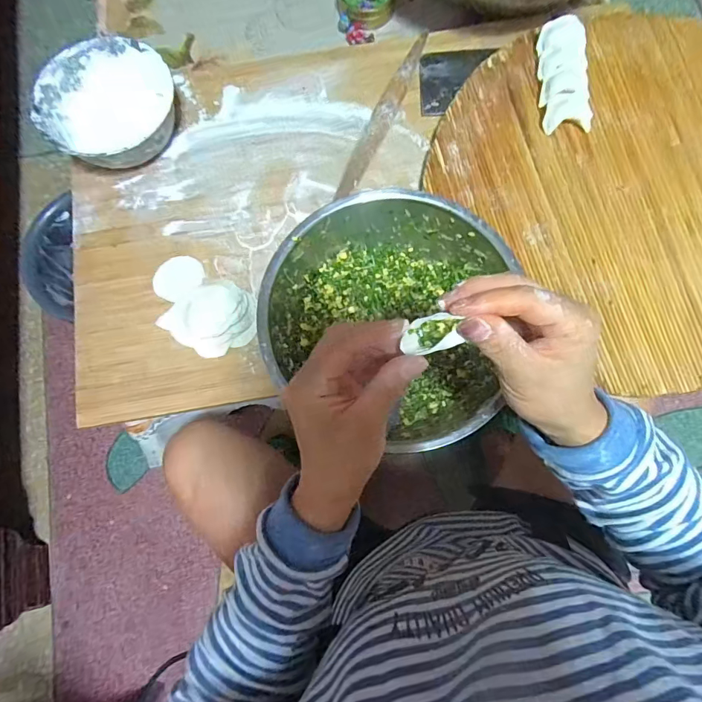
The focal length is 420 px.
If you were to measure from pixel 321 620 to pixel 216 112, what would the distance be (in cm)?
58.5

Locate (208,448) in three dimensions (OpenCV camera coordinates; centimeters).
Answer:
(-17.6, 12.1, 51.7)

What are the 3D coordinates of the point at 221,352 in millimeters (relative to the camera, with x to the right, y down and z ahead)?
(-145, 2, 469)

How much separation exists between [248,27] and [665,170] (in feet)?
1.933

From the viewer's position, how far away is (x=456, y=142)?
0.505 meters

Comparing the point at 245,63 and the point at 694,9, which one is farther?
the point at 694,9

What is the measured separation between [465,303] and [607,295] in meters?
0.325

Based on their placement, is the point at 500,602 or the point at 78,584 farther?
the point at 78,584

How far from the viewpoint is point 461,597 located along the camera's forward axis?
0.264 meters

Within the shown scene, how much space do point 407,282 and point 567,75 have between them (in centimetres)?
31.7

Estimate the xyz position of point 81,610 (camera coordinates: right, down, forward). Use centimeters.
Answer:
(-56.7, 54.7, 88.3)

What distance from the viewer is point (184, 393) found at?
0.471m

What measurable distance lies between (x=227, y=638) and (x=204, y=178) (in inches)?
19.32

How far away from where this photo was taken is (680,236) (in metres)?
0.477

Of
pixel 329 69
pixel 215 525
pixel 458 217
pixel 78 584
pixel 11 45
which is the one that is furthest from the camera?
pixel 11 45

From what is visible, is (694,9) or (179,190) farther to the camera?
(694,9)

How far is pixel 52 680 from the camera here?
2.858 feet

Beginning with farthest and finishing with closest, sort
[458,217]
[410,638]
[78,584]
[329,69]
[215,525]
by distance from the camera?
[78,584] → [329,69] → [215,525] → [458,217] → [410,638]

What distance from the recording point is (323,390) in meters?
0.254

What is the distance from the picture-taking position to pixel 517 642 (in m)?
0.226

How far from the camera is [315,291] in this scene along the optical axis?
0.455m

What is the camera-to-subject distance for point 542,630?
230 mm

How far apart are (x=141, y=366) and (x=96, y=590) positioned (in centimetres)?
70.8
